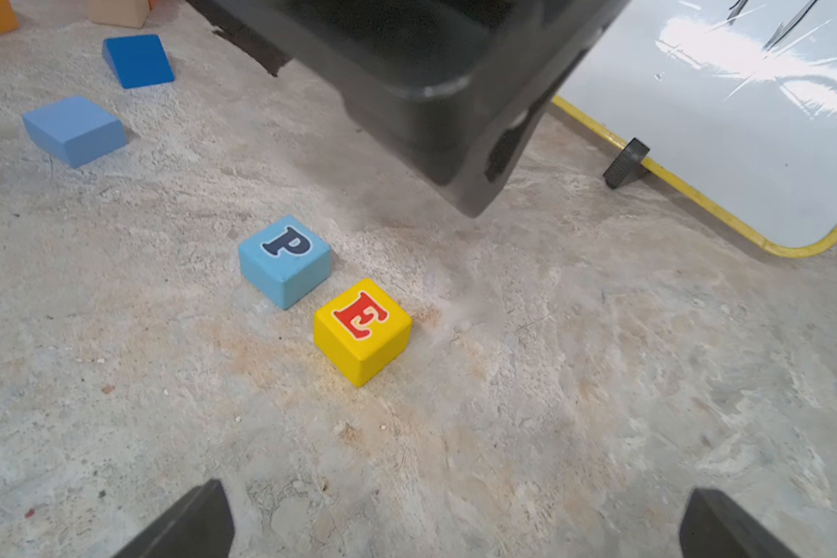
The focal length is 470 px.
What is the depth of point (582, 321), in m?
0.245
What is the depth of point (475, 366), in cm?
21.4
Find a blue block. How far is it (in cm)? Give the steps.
Pixel: (283, 255)
Edge pixels: (257, 232), (314, 288)
Size in pixels = √((314 - 257)² + (288 - 232)²) = 80 px
Real size ≈ 3.4 cm
Distance = focal length × real size / size in pixels = 470 × 3.4 / 80 = 20.0 cm
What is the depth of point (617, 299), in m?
0.260
